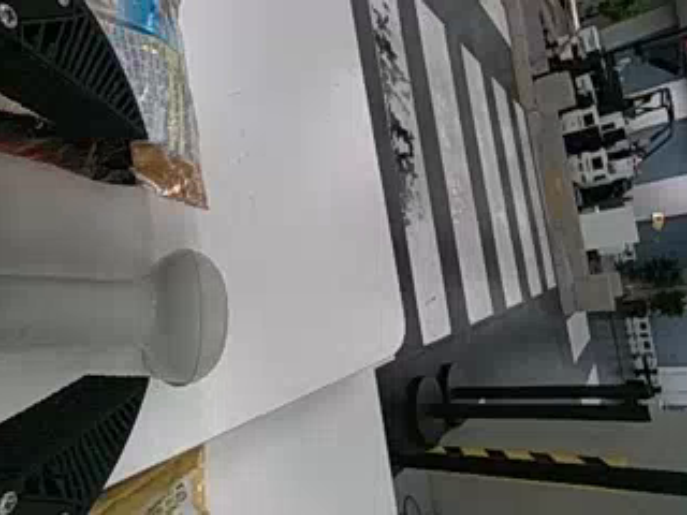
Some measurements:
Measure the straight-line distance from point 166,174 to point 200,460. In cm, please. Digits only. 18.1
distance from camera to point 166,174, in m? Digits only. 0.243
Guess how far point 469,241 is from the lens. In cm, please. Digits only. 325.6
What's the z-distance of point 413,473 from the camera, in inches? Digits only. 82.1
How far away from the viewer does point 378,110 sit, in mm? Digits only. 2394
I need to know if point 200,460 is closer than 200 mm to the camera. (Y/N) N.
